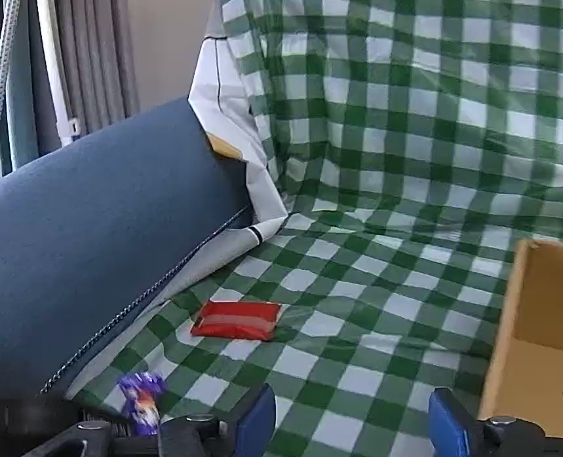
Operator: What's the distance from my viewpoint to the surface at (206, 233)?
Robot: Depth: 22.6 inches.
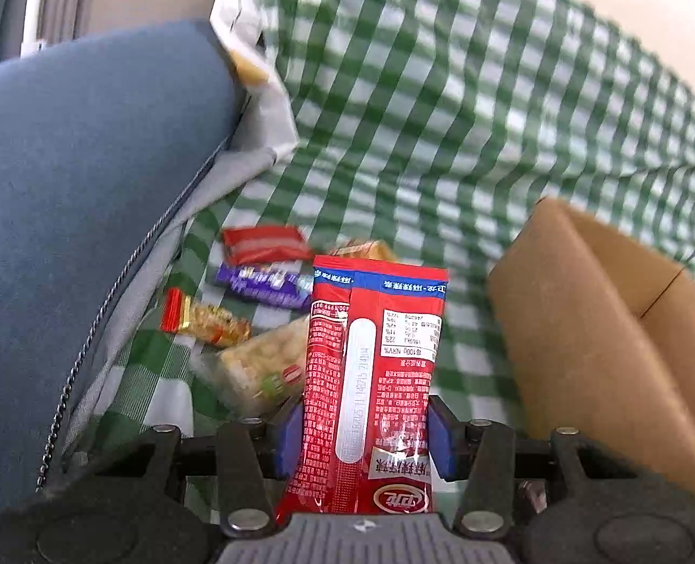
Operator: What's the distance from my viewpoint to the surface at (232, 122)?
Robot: Depth: 17.7 inches.
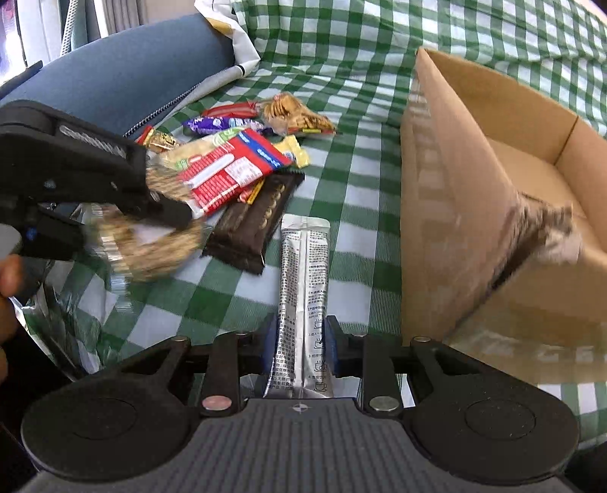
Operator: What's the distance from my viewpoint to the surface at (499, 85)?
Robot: Depth: 10.3 inches.
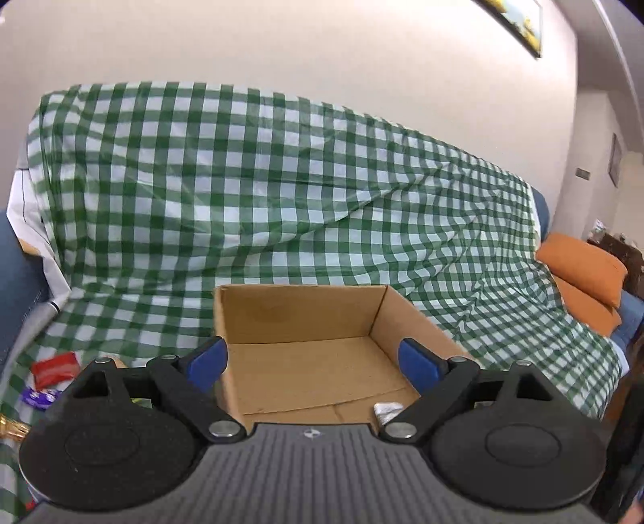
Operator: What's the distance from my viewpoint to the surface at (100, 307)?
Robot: Depth: 17.2 inches.
